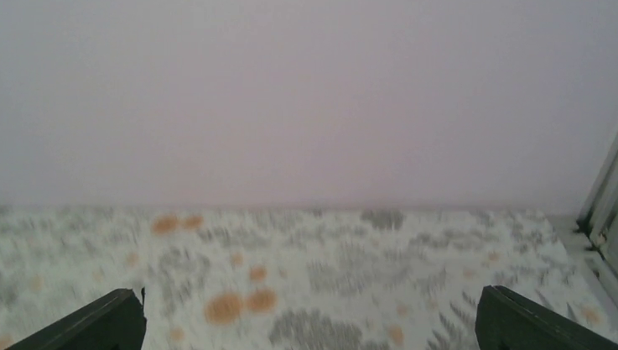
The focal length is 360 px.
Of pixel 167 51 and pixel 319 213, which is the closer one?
pixel 167 51

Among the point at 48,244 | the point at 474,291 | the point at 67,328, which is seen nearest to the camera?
the point at 67,328

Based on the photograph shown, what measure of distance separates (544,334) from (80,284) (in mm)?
488

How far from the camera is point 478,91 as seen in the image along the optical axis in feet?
1.271

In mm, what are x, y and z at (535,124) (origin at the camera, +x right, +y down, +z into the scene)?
(254, -56, 403)

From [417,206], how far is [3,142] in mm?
581

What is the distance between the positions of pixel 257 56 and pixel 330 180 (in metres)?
0.180

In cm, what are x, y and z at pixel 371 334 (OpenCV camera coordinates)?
(6.0, 15.2, 34.2)

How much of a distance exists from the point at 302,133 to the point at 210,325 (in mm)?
237

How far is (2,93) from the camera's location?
1.477 ft

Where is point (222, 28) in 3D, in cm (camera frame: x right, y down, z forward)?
(-9.0, -15.3, 37.6)

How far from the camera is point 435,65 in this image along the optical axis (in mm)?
376

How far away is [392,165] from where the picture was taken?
45.3cm

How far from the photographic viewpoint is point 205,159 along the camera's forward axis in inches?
18.80

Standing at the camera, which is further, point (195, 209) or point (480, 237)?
point (195, 209)

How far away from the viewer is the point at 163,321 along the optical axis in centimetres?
37.3

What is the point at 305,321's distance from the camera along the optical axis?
35.9 cm

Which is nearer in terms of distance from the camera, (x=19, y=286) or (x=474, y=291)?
(x=474, y=291)

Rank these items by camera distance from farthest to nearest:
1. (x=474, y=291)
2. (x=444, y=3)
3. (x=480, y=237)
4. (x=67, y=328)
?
(x=480, y=237) > (x=474, y=291) > (x=444, y=3) > (x=67, y=328)

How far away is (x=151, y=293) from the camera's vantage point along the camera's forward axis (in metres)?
0.406

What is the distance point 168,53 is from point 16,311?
340 mm

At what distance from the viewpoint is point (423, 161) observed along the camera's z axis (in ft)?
1.462

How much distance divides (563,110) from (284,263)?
354 mm
